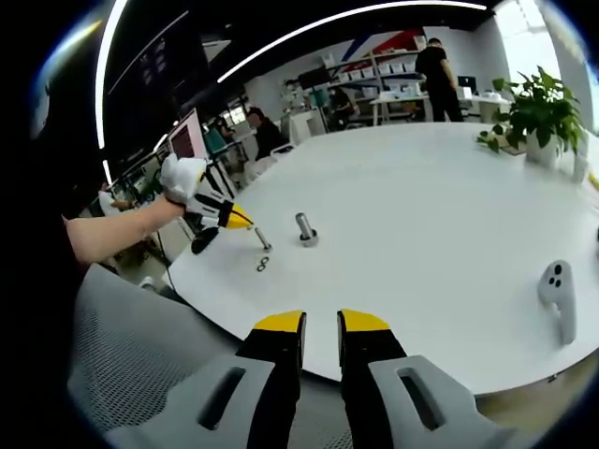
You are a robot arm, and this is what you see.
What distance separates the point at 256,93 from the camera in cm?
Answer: Roughly 464.1 centimeters
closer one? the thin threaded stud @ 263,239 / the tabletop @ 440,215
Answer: The tabletop
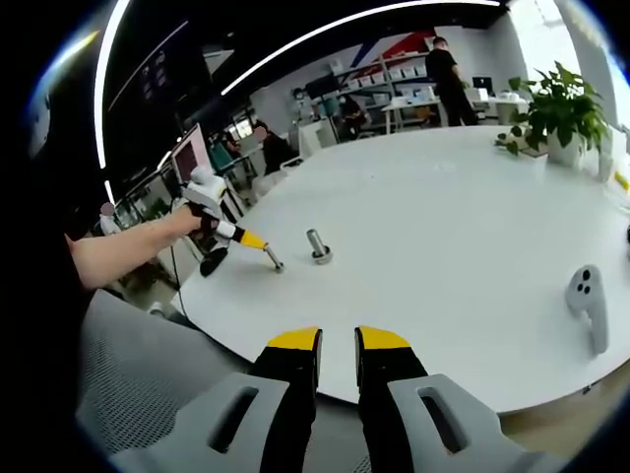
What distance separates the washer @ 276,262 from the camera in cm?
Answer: Roughly 41.2 centimeters
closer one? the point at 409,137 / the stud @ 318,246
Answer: The stud @ 318,246
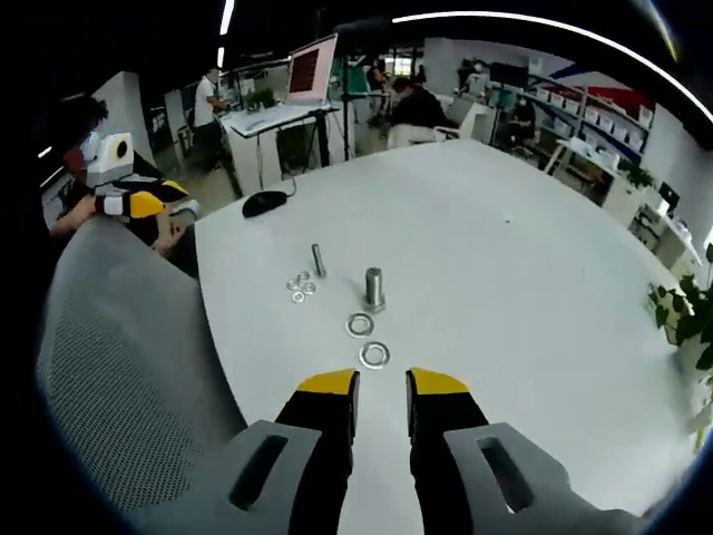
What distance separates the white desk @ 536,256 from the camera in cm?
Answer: Roughly 38.7 centimeters
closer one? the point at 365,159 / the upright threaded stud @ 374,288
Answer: The upright threaded stud @ 374,288
